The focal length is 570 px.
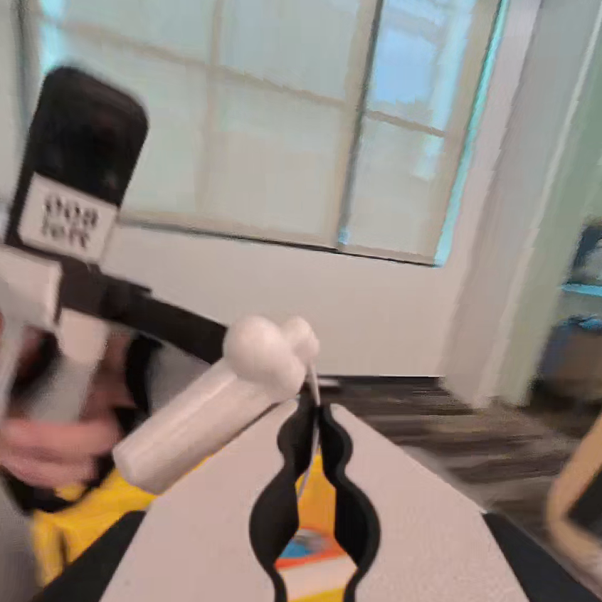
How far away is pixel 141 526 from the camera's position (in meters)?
0.087

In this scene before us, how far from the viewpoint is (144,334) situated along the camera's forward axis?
0.252 metres

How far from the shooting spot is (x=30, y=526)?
1.793ft

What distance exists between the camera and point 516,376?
3.671 metres

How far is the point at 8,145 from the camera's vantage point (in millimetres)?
2645

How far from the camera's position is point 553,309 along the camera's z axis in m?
3.557

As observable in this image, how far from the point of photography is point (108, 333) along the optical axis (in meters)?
0.271

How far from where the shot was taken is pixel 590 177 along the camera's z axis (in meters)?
3.476
